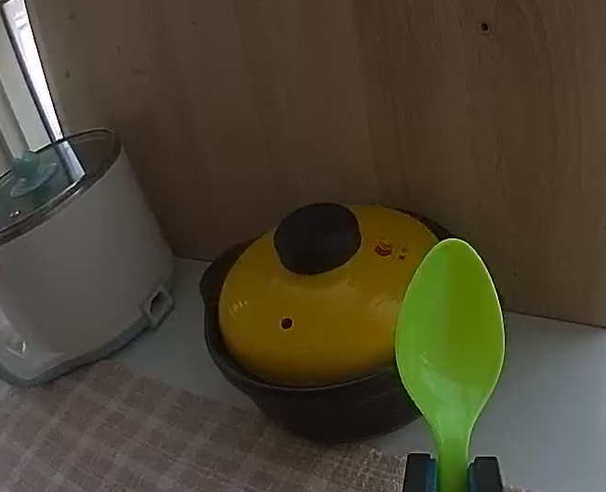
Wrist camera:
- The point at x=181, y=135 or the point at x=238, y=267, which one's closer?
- The point at x=238, y=267
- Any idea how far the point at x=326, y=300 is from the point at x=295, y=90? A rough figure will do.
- 7 inches
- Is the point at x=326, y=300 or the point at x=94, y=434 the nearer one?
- The point at x=326, y=300
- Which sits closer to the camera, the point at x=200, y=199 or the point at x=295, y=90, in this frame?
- The point at x=295, y=90
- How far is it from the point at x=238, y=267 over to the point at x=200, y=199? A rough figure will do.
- 7 inches
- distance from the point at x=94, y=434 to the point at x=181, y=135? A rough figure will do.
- 10 inches
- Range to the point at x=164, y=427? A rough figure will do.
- 16 inches
